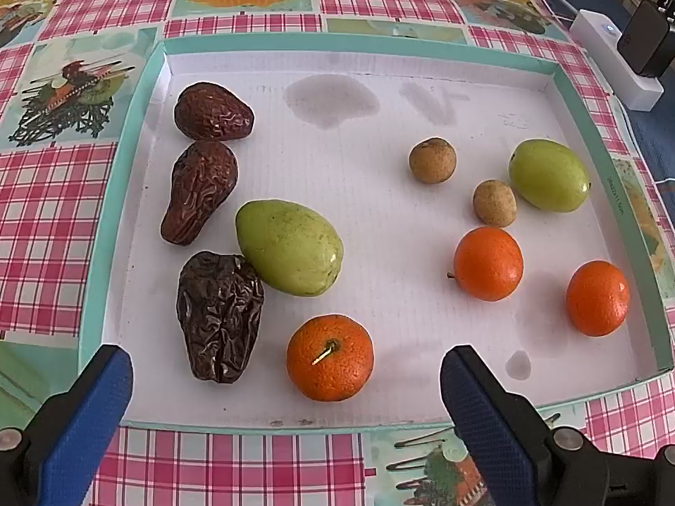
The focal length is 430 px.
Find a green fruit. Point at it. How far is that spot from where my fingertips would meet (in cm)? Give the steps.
Where the fingertips would meet: at (287, 352), depth ≈ 12.9 cm
Green fruit: at (294, 249), depth ≈ 17.4 cm
Ahead = object depth − fingertip depth = 17.4 − 12.9 = 4.5 cm
Right of the fingertips ≈ 0.3 cm
Down from the fingertips ≈ -3.0 cm
Distance = √(ahead² + right² + down²) = √(4.5² + 0.3² + (-3.0)²) = 5.4 cm
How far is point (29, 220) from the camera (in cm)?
22.1
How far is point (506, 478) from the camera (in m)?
0.066
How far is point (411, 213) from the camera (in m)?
0.220
